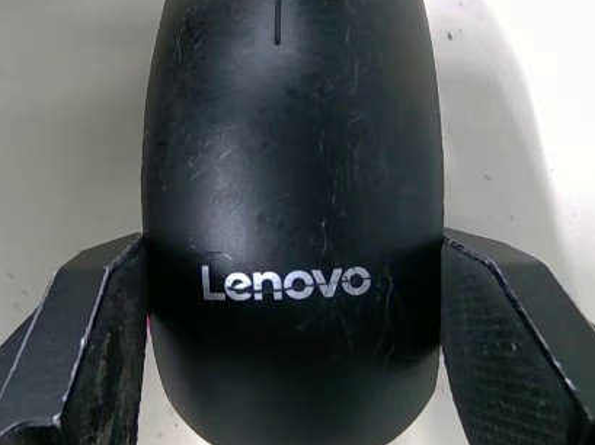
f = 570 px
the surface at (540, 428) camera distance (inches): 2.6
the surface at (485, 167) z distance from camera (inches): 6.3
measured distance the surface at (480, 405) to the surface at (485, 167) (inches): 3.6
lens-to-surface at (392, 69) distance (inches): 3.8
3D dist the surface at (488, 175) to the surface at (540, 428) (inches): 4.0
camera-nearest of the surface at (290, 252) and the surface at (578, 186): surface at (290, 252)
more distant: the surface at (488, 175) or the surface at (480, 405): surface at (488, 175)
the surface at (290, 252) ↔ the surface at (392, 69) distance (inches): 1.4
